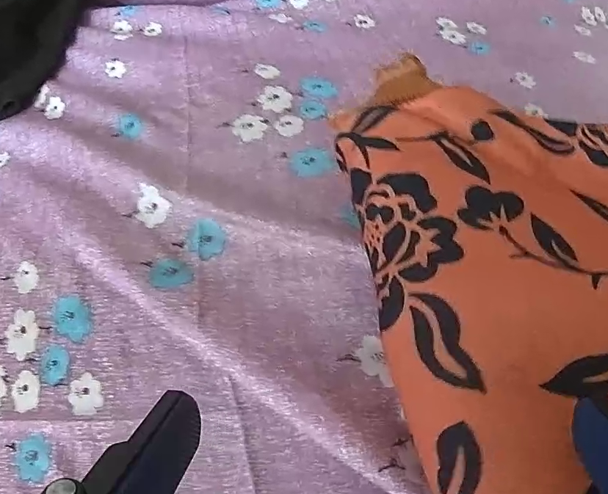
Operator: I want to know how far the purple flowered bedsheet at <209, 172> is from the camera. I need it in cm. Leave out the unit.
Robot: 27.8
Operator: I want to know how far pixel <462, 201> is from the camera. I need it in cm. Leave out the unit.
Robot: 17.1
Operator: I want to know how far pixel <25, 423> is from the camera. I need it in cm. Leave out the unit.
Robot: 18.3
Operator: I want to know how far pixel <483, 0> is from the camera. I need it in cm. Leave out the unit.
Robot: 42.8
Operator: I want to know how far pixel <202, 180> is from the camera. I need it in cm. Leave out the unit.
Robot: 27.5
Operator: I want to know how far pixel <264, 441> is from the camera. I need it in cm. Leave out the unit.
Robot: 18.0
